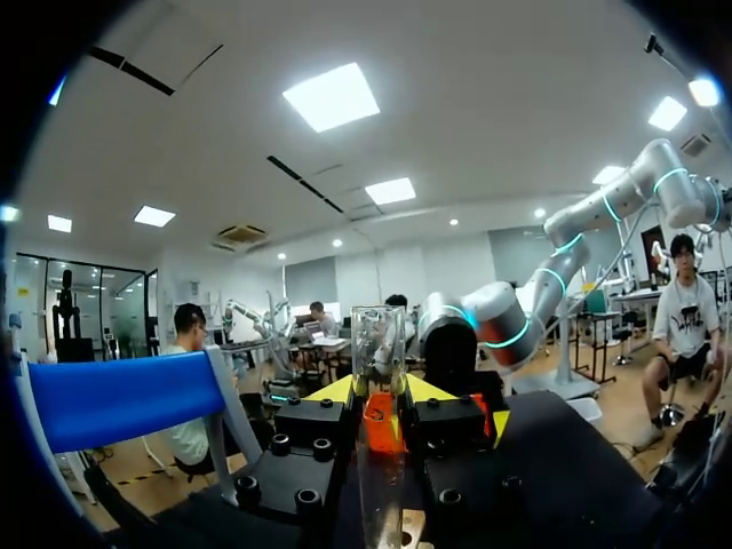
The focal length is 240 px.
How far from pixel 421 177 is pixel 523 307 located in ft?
9.269

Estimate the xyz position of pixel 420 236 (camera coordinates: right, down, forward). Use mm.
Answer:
(917, -1091, 5145)

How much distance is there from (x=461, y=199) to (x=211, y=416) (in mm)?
4068

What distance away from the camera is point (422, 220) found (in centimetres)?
417.5

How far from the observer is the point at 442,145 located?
2.204 m

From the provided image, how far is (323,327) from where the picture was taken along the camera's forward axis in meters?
2.935

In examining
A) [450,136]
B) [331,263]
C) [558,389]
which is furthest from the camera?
[331,263]

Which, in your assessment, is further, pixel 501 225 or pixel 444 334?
pixel 501 225

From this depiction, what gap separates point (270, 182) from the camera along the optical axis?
8.073 ft

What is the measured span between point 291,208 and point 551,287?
11.335 ft

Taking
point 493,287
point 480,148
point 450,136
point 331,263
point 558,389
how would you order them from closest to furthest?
point 493,287, point 558,389, point 450,136, point 480,148, point 331,263

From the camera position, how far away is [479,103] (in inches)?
60.35

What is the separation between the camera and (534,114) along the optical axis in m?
1.538

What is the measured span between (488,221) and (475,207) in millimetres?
962

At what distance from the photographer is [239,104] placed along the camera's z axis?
1.234 meters

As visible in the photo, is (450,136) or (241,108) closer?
(241,108)

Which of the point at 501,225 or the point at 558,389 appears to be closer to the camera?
the point at 558,389

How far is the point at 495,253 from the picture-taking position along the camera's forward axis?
498.6 cm

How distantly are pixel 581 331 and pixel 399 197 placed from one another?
379.3cm

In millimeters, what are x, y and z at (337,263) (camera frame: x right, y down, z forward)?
(-973, -556, 5854)

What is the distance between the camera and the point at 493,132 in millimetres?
1919

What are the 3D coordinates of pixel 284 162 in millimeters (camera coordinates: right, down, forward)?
(-979, -1291, 2169)

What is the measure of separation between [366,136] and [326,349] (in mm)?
2092
